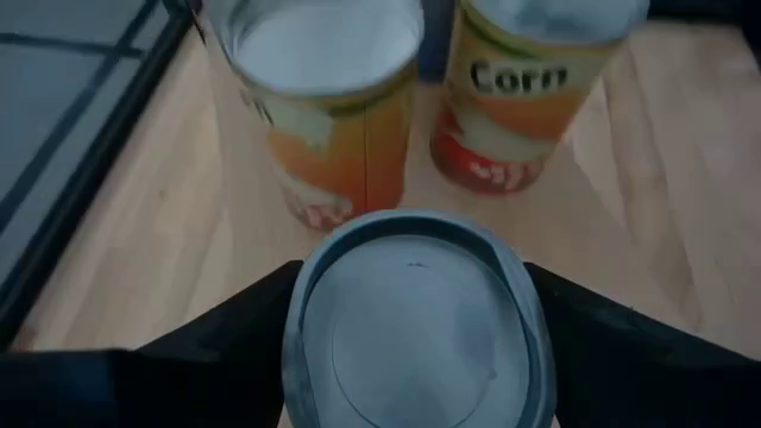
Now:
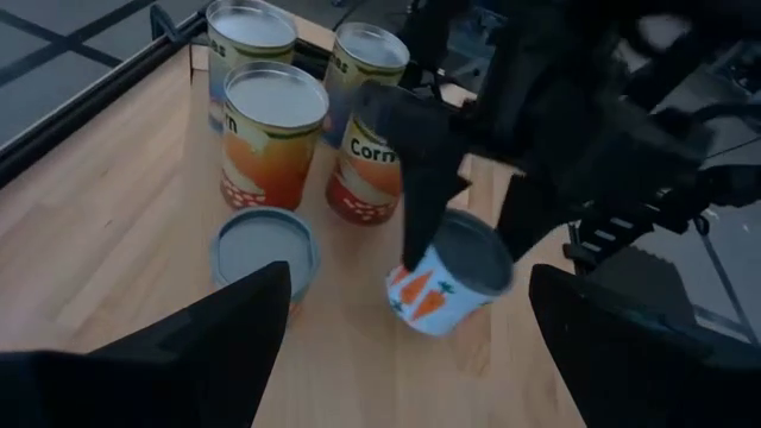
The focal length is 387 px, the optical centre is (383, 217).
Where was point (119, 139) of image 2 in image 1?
[167, 147]
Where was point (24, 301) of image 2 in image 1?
hidden
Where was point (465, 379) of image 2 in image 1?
hidden
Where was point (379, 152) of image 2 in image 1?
[536, 75]
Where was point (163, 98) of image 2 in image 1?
[197, 80]
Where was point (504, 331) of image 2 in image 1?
[709, 266]
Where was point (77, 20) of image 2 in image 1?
[117, 23]
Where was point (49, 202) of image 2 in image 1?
[120, 244]
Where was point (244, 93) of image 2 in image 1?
[266, 47]
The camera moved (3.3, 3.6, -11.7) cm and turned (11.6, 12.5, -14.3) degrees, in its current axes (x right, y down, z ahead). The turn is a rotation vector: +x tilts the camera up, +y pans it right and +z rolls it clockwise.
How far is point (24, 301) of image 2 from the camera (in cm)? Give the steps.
Match in image 1: hidden, so can't triangulate
Depth ~ 34.3 cm
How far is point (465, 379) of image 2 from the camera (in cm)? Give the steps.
Match in image 1: hidden, so can't triangulate
Depth ~ 44.1 cm
